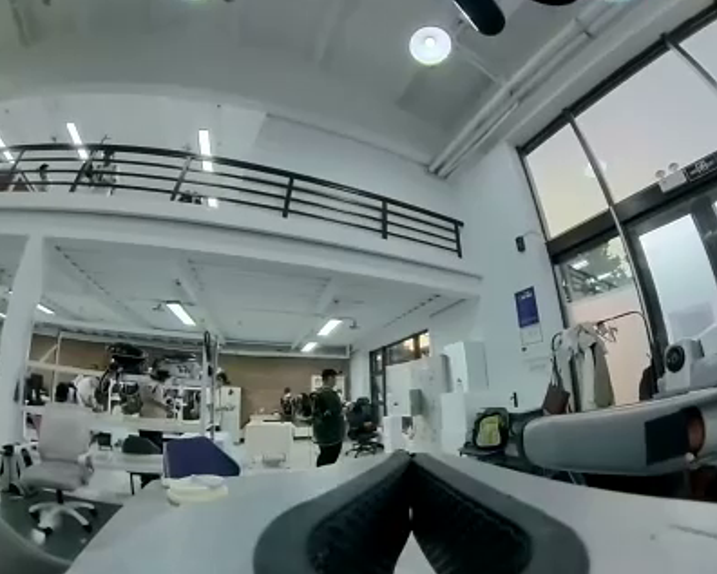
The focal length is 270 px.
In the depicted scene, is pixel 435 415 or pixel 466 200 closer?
pixel 435 415

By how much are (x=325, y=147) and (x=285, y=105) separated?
0.820 metres

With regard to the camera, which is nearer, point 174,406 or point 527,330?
point 174,406

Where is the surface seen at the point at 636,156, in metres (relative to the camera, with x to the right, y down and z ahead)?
(2.794, -1.501, 1.884)

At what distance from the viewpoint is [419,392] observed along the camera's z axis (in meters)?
3.783

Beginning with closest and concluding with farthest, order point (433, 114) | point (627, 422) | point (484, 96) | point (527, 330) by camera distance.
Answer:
point (627, 422) → point (527, 330) → point (484, 96) → point (433, 114)

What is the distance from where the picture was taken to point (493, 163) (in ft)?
11.967

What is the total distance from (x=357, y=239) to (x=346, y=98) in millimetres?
2282

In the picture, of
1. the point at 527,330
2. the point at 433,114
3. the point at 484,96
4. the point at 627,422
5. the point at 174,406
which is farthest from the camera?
the point at 433,114

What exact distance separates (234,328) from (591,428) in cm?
598.1

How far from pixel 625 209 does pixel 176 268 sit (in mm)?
4963

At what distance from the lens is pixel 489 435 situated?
7.126ft

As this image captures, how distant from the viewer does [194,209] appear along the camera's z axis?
256.5 cm

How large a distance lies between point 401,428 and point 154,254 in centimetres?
433.7

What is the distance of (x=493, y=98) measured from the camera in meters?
3.113

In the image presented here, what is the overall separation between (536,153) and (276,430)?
5.911 meters

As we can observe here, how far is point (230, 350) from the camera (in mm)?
5571

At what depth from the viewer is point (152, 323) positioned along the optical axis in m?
4.121

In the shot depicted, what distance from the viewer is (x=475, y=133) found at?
11.943 ft

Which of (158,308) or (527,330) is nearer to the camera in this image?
(527,330)

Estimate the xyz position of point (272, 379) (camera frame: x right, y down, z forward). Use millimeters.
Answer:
(-1854, 1902, 5562)

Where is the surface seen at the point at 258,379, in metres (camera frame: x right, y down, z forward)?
(-2.139, 1.873, 5.474)

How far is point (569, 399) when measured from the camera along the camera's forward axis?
204.9 centimetres
